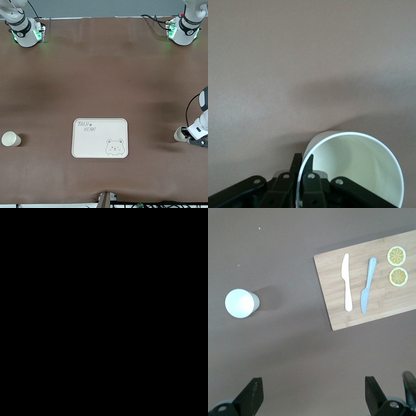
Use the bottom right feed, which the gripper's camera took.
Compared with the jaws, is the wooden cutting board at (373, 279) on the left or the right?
right
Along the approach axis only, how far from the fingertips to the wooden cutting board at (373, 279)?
15.1 in
